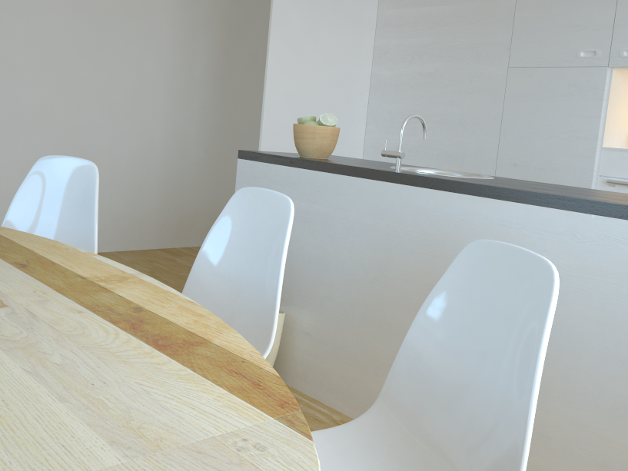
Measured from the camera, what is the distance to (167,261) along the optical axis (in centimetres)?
504

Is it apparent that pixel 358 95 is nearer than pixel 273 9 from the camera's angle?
No

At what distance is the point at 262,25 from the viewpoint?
5780 mm

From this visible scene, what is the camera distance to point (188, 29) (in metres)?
5.29

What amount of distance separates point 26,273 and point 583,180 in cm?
318

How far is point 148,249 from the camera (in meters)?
5.42

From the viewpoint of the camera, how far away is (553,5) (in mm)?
3840

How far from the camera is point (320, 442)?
1.37m

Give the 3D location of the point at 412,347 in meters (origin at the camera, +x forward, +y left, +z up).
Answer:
(1.41, -0.20, -0.23)

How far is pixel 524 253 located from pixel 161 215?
4521mm

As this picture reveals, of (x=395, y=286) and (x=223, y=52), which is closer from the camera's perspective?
(x=395, y=286)

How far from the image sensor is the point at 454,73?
14.3 feet

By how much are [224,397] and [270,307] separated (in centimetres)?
85

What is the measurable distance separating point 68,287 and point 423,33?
370 centimetres

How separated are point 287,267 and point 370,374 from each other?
1.92 feet

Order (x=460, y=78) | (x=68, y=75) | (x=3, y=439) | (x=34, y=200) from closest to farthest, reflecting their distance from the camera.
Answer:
(x=3, y=439) → (x=34, y=200) → (x=460, y=78) → (x=68, y=75)

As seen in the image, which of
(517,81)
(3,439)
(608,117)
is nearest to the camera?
(3,439)

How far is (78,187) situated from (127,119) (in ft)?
9.37

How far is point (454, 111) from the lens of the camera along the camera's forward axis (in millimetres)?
4356

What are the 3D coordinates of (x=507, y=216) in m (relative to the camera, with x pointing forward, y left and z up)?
(2.11, -0.60, 0.06)

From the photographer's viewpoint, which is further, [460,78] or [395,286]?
[460,78]

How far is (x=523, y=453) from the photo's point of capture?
3.55 feet

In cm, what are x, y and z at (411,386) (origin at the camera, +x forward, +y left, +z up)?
(139, -20, -30)
